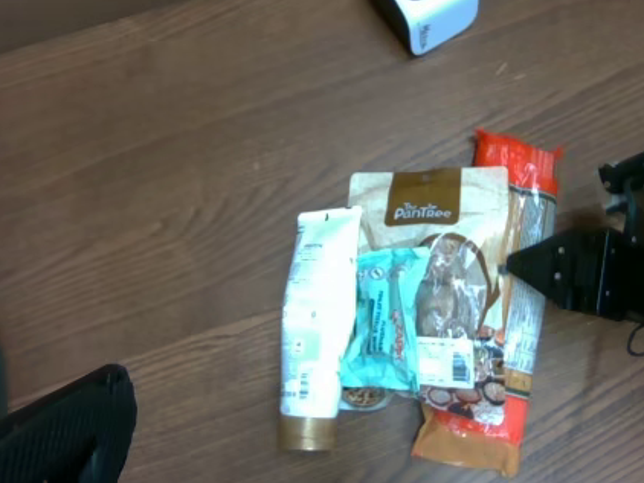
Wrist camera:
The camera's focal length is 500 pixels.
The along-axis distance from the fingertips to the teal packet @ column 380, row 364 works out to 0.255 m.
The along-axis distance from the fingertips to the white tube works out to 0.302 m.
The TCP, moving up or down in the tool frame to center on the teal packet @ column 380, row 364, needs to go 0.227 m down.
